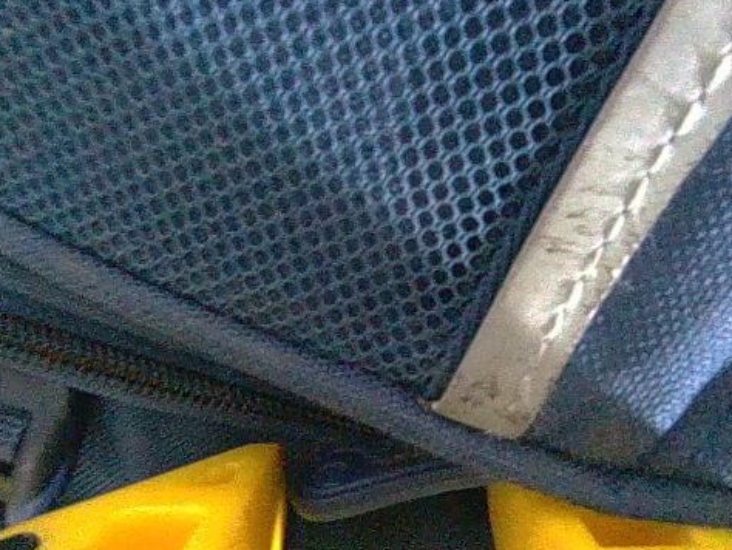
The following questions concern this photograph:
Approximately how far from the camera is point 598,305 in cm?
6.6

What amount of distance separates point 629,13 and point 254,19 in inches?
1.57

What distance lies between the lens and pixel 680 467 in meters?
0.070

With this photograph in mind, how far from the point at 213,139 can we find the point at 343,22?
0.065 feet

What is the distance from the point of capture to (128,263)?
0.076 m

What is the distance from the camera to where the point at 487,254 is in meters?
0.068

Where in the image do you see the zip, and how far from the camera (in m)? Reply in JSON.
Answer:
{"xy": [104, 359], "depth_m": 0.088}

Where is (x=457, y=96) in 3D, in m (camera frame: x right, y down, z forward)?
(0.010, -0.019, 0.065)

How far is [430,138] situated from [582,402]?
0.035 metres

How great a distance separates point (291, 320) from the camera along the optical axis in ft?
0.245

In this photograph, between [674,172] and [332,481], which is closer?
[674,172]

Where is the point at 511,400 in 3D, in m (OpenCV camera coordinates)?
(0.017, 0.014, 0.070)

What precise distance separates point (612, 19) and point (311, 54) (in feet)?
0.105

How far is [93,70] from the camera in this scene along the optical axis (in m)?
0.069

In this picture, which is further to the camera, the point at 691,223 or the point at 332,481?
the point at 332,481

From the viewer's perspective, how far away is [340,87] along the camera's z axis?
0.066 m

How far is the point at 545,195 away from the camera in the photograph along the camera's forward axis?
65 mm
